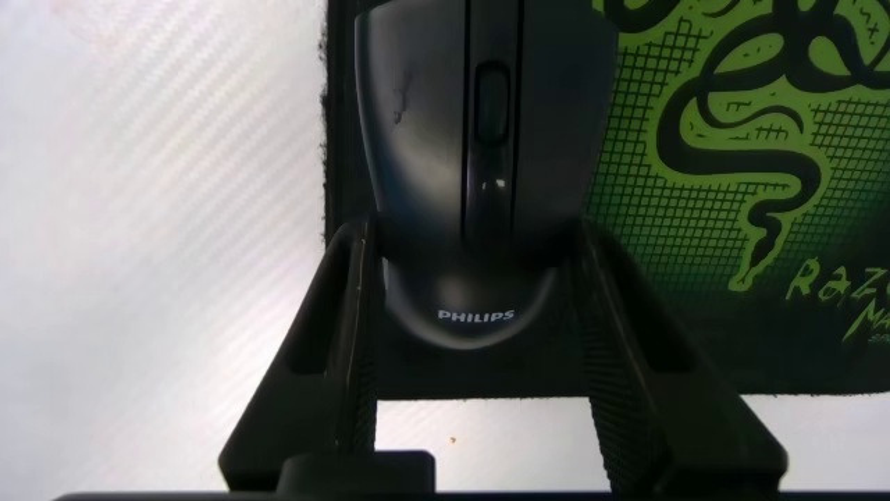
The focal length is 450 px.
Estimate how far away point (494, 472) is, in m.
0.207
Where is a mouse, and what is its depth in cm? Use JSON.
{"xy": [487, 71], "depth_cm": 9.2}
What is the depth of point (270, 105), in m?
0.130
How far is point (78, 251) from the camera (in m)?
0.141
